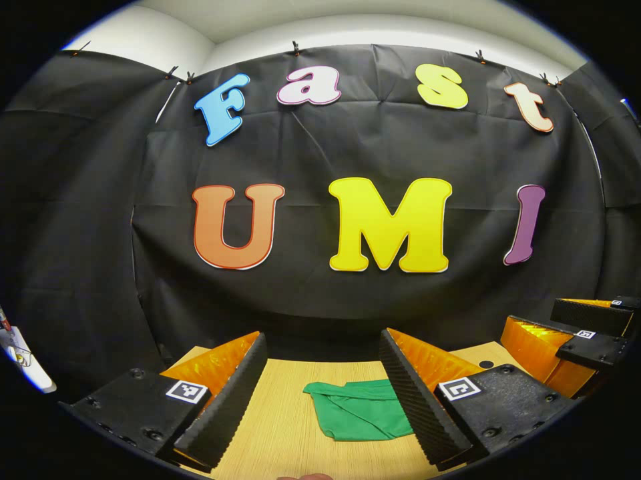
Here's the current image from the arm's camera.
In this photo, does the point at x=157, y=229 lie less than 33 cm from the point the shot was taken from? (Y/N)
N
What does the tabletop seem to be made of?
Wood, or a wood-look laminate.
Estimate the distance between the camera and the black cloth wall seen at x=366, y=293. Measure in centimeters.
approximately 50.8 cm
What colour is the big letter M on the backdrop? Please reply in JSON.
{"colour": "yellow"}
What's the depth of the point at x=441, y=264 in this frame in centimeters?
approximately 47.3 cm
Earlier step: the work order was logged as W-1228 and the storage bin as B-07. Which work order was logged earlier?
W-1228
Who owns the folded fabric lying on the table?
Can't tell from the photo.
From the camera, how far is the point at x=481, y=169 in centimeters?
approximately 42.6 cm
